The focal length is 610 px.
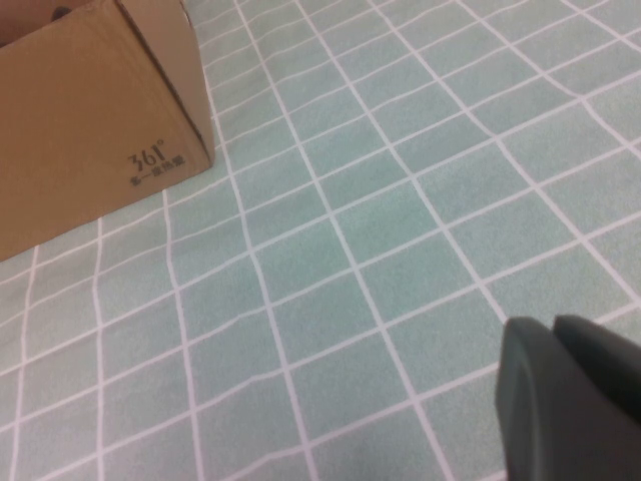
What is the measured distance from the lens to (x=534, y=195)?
26.3cm

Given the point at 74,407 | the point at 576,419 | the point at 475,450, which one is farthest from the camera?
the point at 74,407

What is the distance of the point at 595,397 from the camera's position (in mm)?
88

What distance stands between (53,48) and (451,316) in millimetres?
230

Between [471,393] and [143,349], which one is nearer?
[471,393]

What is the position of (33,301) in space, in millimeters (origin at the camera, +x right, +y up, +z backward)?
(-168, -28, -362)

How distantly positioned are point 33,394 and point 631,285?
27.7 centimetres

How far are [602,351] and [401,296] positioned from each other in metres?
0.153

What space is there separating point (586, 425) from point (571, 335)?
30mm

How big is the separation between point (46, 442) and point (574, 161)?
10.66 inches

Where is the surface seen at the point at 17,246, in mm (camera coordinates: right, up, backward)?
(-190, 4, -389)

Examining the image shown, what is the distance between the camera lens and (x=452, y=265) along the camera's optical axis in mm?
254

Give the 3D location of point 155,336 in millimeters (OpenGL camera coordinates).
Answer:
(-80, -41, -302)

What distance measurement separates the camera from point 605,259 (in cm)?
22.9

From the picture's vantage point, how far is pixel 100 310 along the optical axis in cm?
33.3

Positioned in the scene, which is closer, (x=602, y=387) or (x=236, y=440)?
(x=602, y=387)

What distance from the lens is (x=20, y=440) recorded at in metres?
0.291

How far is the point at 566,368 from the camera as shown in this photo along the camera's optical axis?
0.095 m

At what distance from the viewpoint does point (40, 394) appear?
0.307m

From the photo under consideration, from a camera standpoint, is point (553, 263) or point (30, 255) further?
point (30, 255)

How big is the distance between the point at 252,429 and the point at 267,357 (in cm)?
3.3

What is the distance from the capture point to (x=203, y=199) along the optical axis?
14.17 inches

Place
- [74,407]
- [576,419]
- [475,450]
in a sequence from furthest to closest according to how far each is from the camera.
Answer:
[74,407], [475,450], [576,419]
